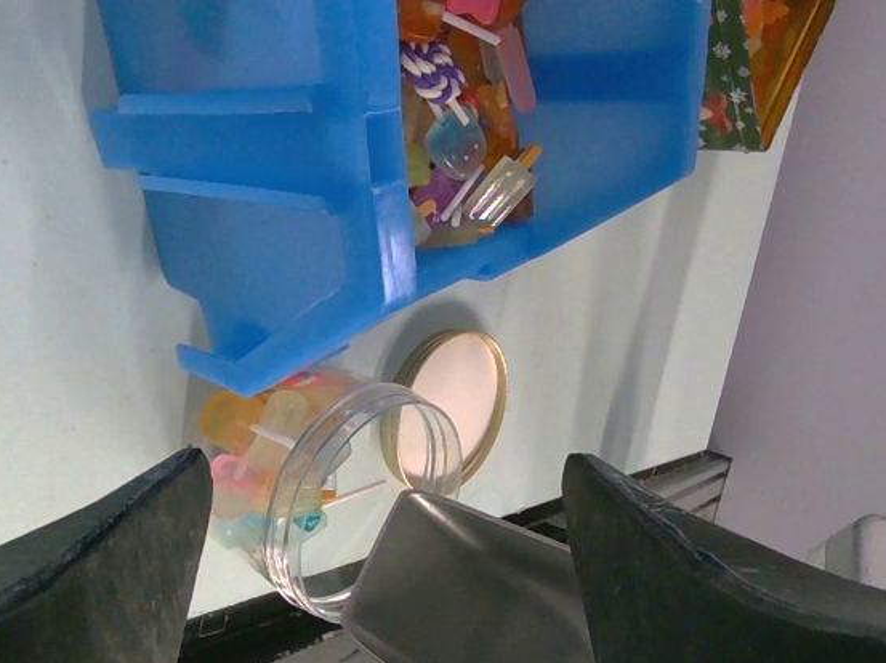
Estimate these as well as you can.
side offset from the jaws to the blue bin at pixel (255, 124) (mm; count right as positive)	-26
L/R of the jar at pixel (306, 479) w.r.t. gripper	left
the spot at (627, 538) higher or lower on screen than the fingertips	lower
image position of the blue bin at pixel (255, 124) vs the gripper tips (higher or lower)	higher
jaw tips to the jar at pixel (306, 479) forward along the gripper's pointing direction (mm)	33
